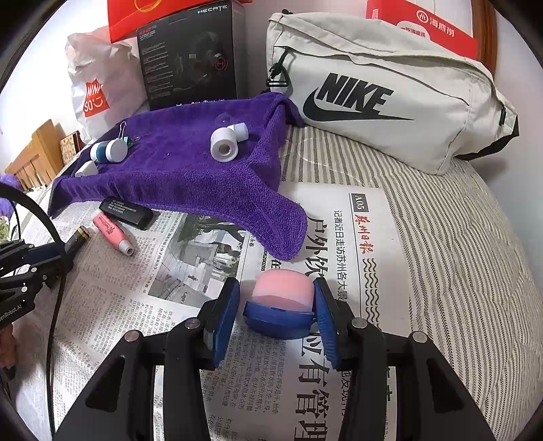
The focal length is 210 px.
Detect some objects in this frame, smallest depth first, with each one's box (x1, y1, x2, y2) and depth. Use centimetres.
- newspaper: [16, 183, 411, 441], 8.3 cm
- pink tube: [93, 210, 134, 256], 14.2 cm
- black plastic case: [99, 196, 154, 230], 15.6 cm
- white tape roll: [210, 127, 238, 162], 20.0 cm
- purple towel: [48, 93, 307, 260], 21.2 cm
- white tape roll: [228, 123, 248, 142], 22.4 cm

